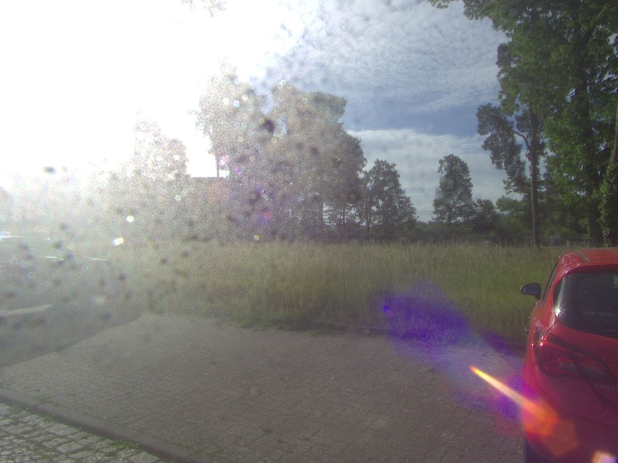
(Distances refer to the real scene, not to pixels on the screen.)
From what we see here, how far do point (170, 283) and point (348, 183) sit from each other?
139ft

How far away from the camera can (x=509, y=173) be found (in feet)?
142

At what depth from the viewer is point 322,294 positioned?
8.31 meters

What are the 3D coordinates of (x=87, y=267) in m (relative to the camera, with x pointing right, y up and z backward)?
(-4.74, -0.73, -9.42)

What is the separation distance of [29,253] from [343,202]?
154 feet

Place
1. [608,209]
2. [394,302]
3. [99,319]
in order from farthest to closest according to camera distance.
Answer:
[608,209] → [99,319] → [394,302]

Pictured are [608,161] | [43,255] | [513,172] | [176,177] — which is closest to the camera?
[43,255]

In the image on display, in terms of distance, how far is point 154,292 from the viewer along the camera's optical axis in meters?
10.2

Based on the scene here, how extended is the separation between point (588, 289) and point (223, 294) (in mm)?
8231

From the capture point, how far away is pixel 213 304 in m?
9.14

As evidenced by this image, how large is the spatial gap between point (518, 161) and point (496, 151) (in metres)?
2.37

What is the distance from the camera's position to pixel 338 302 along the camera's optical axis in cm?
804

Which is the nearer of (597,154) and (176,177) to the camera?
(597,154)

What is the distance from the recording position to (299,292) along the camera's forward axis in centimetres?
863

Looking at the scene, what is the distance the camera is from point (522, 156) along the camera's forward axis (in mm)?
42903

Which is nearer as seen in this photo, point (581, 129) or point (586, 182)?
point (581, 129)

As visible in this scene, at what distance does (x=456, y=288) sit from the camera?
9.13m

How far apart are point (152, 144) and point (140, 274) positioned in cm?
7018

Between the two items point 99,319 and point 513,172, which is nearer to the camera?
point 99,319

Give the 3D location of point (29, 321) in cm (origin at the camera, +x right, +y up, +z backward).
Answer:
(-528, -163, -833)

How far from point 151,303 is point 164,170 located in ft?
205

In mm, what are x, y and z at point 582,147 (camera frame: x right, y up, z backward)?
(14479, 4305, -22830)

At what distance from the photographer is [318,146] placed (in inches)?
1987
